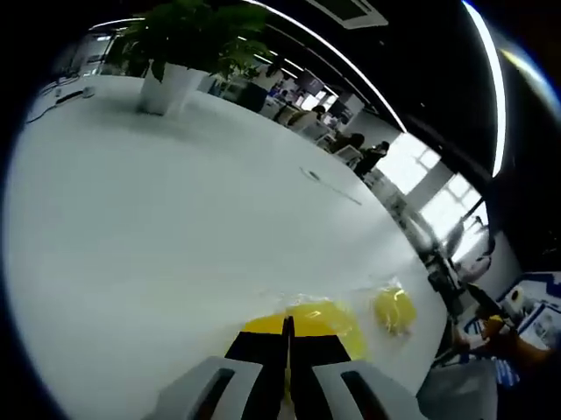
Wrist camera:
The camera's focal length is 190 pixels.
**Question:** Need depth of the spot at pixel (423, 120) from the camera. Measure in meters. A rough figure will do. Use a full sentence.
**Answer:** Measured from the camera, the spot at pixel (423, 120) is 2.8 m away.

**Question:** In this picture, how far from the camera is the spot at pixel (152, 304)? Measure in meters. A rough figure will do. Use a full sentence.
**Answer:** The spot at pixel (152, 304) is at a depth of 0.1 m.

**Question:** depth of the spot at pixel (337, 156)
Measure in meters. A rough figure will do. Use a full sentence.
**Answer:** Relative to the camera, the spot at pixel (337, 156) sits at a depth of 2.7 m.

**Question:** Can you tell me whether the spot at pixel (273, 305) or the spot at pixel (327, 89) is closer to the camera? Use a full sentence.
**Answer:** Looking at the spot at pixel (273, 305) and the spot at pixel (327, 89), the camera sits closer to the spot at pixel (273, 305).

